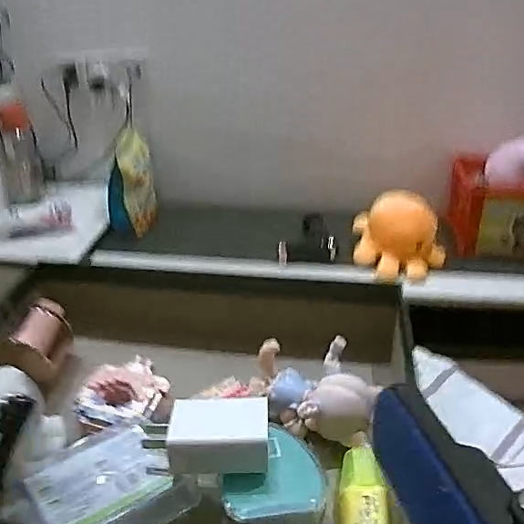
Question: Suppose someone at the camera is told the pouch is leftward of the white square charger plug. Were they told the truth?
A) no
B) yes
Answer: B

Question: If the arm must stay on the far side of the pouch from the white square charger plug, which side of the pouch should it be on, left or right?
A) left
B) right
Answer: A

